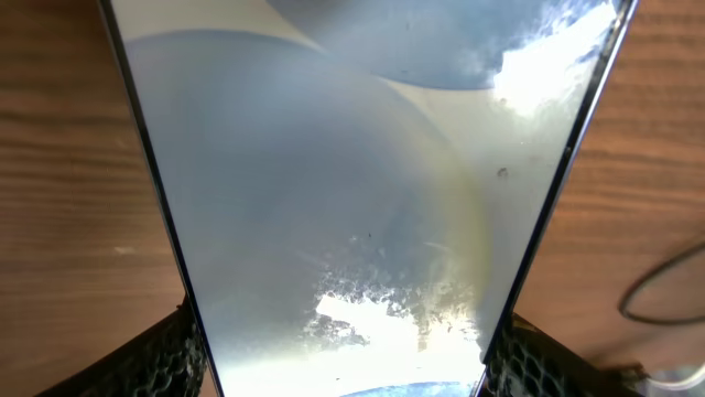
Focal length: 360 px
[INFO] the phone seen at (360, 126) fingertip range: 5.9 centimeters
